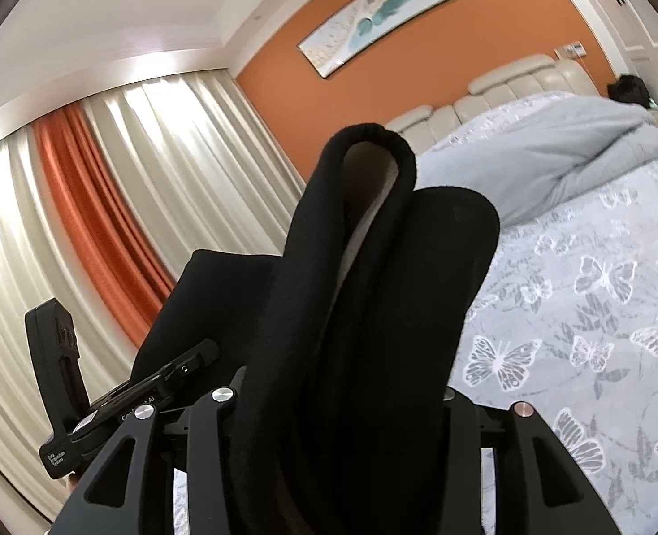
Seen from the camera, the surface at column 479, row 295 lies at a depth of 0.517 m.
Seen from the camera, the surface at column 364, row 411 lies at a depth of 0.067 m.
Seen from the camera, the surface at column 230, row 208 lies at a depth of 1.792 m.
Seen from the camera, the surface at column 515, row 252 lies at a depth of 0.553 m.
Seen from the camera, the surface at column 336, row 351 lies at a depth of 0.071 m.
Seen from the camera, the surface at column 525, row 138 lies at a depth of 0.573 m.
